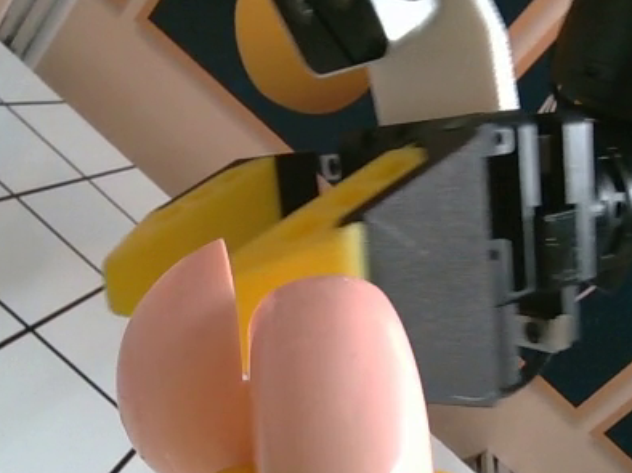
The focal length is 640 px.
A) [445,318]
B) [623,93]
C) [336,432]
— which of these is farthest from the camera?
[623,93]

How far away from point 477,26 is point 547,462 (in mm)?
683

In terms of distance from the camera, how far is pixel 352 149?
19.5 centimetres

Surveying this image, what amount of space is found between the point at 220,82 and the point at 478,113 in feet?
1.950

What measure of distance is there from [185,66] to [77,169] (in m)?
0.198

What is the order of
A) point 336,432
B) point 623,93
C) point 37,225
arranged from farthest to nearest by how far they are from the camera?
point 37,225 > point 623,93 > point 336,432

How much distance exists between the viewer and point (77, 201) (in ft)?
1.814

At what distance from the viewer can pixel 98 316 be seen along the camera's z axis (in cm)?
45.4

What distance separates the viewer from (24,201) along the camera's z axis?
50.1 cm

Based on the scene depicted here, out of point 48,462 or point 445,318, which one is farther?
point 48,462

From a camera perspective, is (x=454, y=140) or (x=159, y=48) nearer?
(x=454, y=140)

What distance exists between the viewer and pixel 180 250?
177 mm

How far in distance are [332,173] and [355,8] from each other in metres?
0.061

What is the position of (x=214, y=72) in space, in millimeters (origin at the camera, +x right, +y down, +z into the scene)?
(-113, -181, 721)

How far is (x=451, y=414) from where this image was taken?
739 millimetres

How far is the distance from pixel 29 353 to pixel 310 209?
0.312 meters

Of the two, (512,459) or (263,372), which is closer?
(263,372)

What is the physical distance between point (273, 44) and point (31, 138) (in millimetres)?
270

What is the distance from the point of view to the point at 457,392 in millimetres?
134

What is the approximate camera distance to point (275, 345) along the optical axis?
0.240 ft

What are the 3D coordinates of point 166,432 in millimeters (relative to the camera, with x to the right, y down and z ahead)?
(-23, 30, 95)

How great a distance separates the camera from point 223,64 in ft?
2.355

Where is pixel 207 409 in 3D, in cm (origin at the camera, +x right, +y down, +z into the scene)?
(-1.6, 2.5, 9.2)
